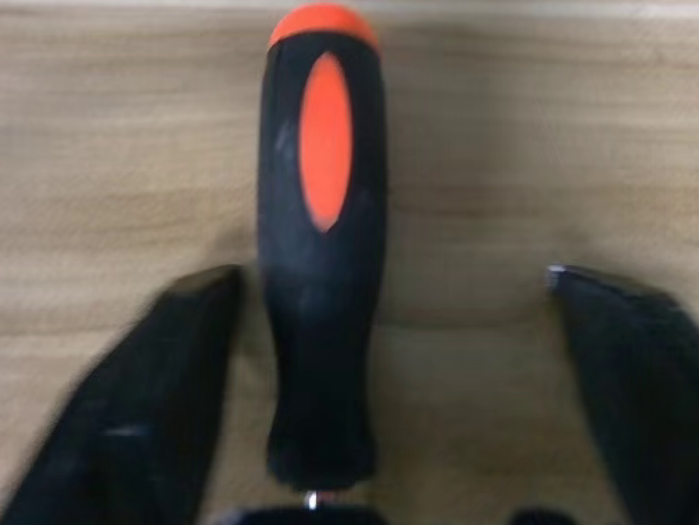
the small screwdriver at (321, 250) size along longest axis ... 0.085 metres
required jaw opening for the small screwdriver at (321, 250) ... 0.022 metres
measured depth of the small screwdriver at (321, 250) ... 0.091 metres
